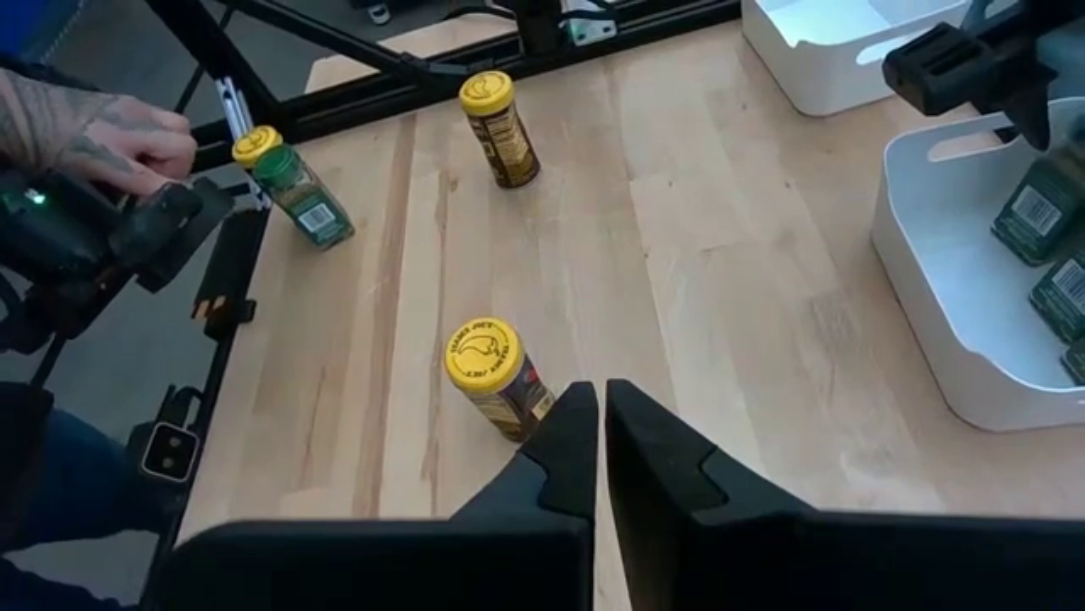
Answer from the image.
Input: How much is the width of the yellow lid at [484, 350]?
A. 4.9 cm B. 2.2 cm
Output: A
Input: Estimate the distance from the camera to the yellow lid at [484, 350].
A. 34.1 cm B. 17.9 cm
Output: A
